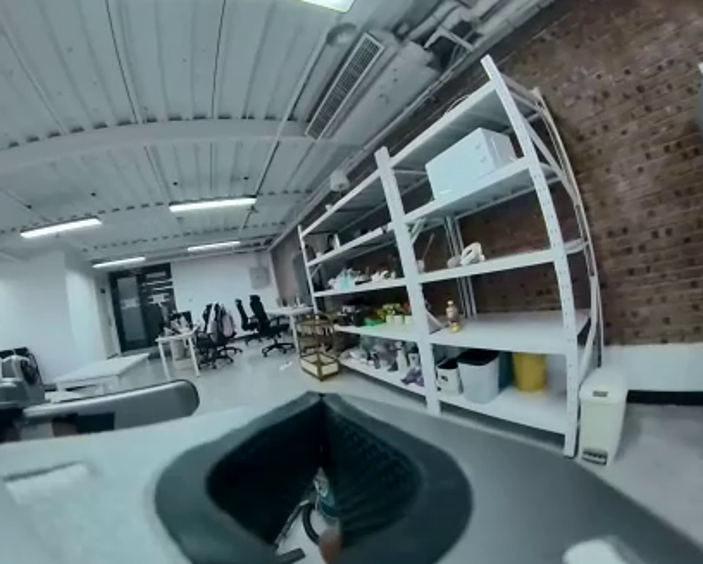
<question>Estimate how far from the lens the point at (x=526, y=342) is.</question>
<answer>1.17 m.</answer>
<question>Tell me which of the point at (x=304, y=364) and the point at (x=469, y=397) is more distant from the lens.</question>
<answer>The point at (x=304, y=364).</answer>
<question>please estimate depth for the point at (x=202, y=401)</question>
<answer>2.68 m.</answer>
